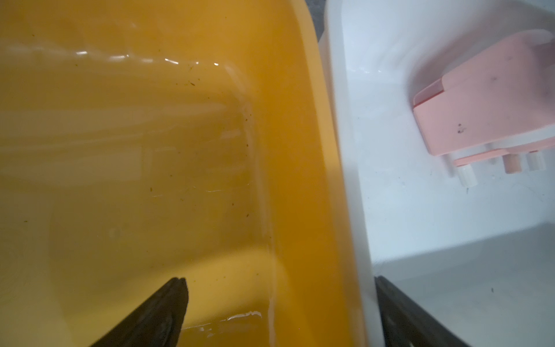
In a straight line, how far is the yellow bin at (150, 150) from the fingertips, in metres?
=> Estimated at 0.107 metres.
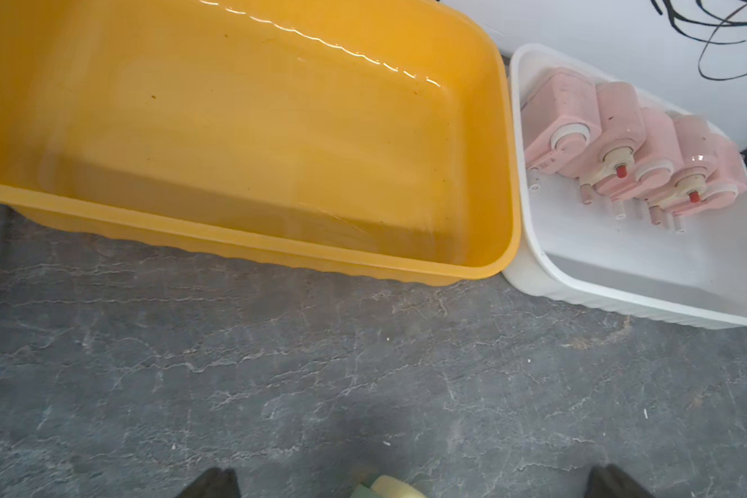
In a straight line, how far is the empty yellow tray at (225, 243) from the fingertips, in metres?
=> Estimated at 0.166 metres.
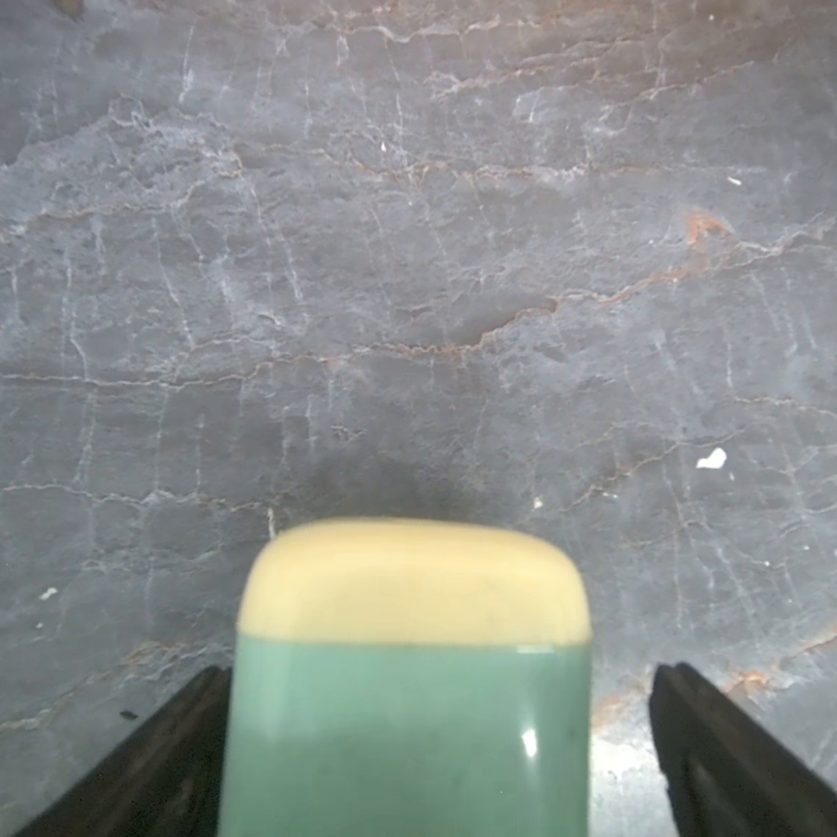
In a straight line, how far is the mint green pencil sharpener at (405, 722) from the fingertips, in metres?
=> Estimated at 0.035 metres.
